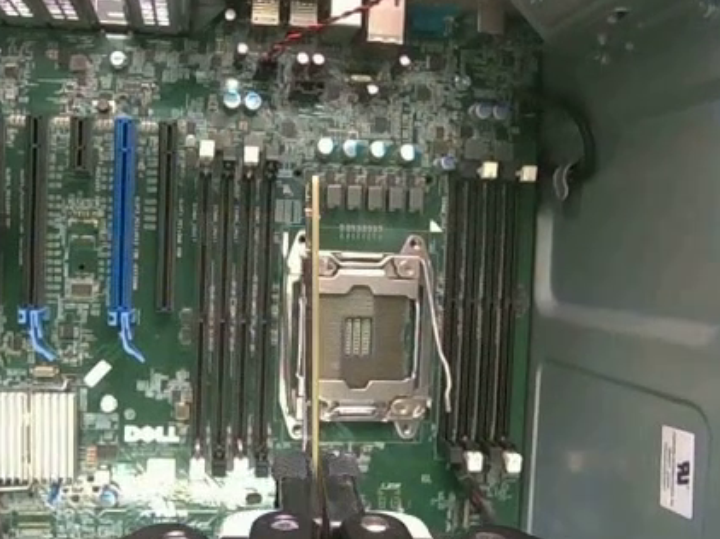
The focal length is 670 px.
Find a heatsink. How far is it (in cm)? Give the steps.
Pixel: (26, 428)
Opposite edges: (27, 391), (27, 483)
Span in pixels = 483 - 391 = 92 px
True span ≈ 4.4 cm
Distance = focal length · true span / span in pixels = 670 · 4.4 / 92 = 32.0 cm
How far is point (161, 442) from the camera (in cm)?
32.8
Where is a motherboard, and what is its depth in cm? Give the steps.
Pixel: (156, 176)
Opposite edges: (202, 33), (215, 531)
Span in pixels = √((215 - 202)² + (531 - 33)²) = 498 px
True span ≈ 24.4 cm
Distance = focal length · true span / span in pixels = 670 · 24.4 / 498 = 32.8 cm
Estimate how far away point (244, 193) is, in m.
0.325
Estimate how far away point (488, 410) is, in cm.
34.2
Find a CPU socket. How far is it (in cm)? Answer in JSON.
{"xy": [376, 347], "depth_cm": 33.5}
